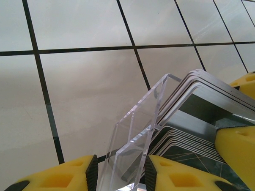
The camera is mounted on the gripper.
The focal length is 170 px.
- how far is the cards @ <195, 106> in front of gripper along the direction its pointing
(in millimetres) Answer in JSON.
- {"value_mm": 20}
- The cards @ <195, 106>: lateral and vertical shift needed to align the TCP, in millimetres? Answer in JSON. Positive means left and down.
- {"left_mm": -45, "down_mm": -26}
